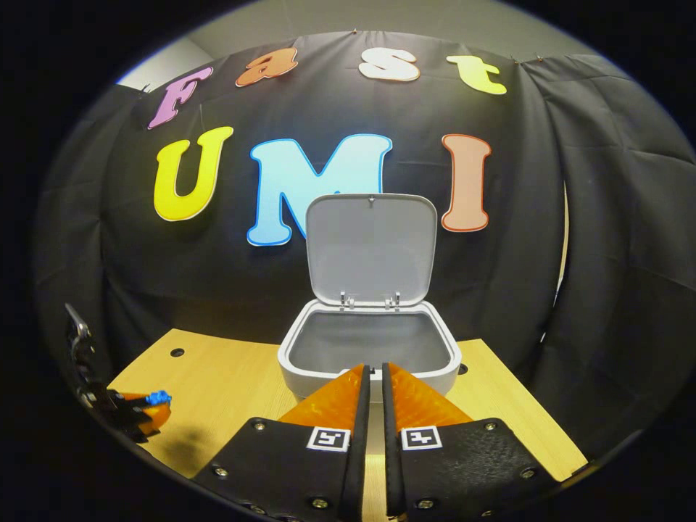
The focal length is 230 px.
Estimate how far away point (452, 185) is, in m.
0.517
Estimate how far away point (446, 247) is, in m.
0.578
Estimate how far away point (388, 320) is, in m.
0.398
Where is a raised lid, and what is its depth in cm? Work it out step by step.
Location: (371, 250)
Edges: (306, 251), (435, 248)
Size in pixels = √((435 − 306)² + (251 − 248)²) = 129 px
Real size ≈ 20.0 cm
Distance from the camera = focal length × real size ÷ size in pixels = 230 × 20.0 ÷ 129 = 35.7 cm
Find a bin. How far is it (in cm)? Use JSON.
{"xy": [370, 338], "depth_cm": 41.9}
